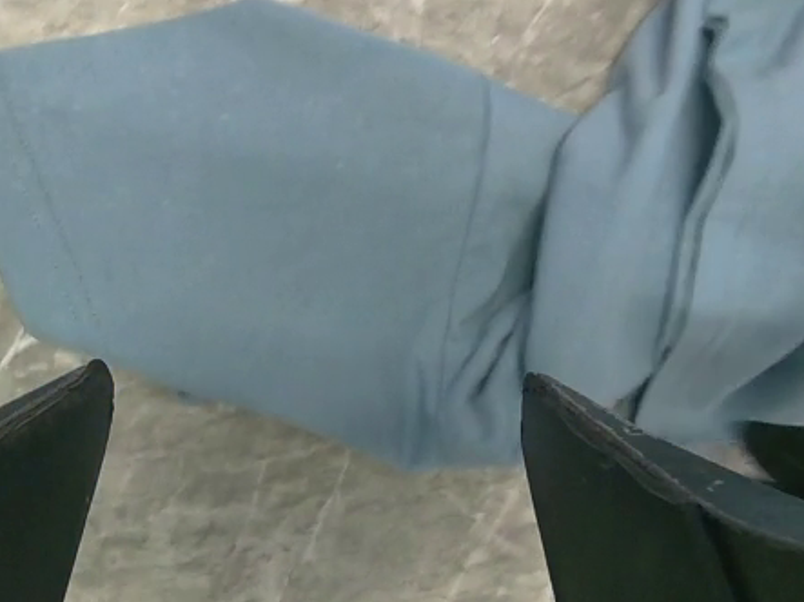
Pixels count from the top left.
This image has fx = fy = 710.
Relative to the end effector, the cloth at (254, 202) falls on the left.
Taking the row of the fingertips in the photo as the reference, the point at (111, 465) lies below it.
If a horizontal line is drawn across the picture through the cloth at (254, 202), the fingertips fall below it.
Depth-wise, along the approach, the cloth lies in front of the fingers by 4.7 inches.
